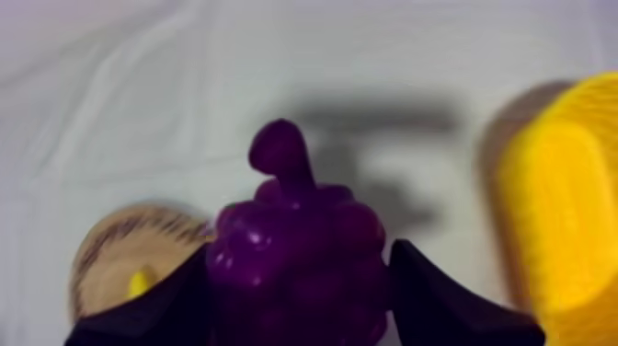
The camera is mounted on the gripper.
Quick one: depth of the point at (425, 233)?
~12.5 in
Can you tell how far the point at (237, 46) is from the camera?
~14.1 in
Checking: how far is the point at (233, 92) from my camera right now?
~14.0 in
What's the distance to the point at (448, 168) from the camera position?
~12.5 in
